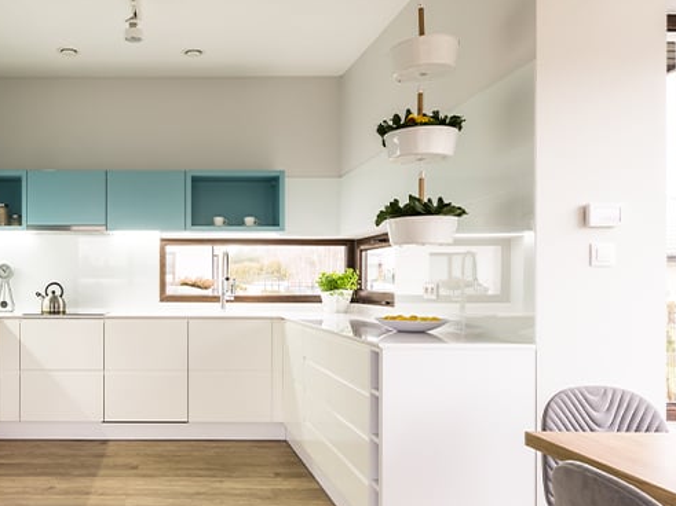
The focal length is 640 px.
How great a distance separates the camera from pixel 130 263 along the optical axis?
16.0ft

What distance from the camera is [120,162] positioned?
4.86m

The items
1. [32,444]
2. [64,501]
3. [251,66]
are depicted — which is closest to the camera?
[64,501]

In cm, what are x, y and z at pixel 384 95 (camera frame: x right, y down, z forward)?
(26, -96, 411)

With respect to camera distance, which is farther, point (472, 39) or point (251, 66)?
point (251, 66)

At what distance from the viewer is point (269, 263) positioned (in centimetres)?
516

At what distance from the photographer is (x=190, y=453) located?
407 cm

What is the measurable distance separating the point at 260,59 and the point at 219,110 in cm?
55

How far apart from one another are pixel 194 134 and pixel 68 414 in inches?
91.7

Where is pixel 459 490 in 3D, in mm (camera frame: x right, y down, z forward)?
(449, 907, 2499)

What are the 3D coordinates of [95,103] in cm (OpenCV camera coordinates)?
(-189, -117, 484)

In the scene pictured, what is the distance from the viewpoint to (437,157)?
265 centimetres

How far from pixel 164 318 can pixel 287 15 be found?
2.13m

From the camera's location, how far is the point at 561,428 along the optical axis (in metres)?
2.08

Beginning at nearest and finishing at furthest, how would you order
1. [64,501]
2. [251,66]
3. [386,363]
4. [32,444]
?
[386,363]
[64,501]
[32,444]
[251,66]

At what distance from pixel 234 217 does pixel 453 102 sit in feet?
7.57

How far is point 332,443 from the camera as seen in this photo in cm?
318

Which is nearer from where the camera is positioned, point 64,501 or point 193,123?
point 64,501

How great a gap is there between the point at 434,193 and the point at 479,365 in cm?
117

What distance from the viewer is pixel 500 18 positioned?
286cm

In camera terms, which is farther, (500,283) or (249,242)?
(249,242)

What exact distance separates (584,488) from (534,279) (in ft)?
4.62

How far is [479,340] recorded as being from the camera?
106 inches
